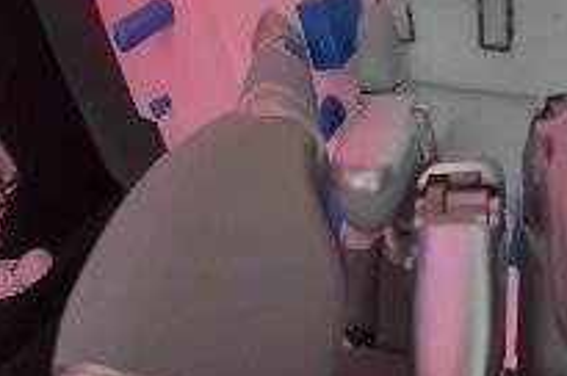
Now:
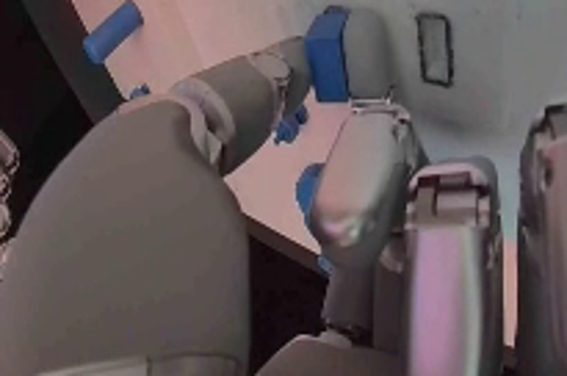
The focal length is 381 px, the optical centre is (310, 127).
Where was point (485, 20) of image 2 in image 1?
out of view
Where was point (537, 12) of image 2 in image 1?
out of view
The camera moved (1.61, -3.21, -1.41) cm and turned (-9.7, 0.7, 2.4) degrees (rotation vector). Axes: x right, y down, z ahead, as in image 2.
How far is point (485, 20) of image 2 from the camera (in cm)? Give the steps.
Match in image 1: out of view, so can't triangulate
Estimated depth ≈ 11.0 cm
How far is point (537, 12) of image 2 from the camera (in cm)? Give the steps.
Match in image 1: out of view, so can't triangulate
Estimated depth ≈ 9.9 cm
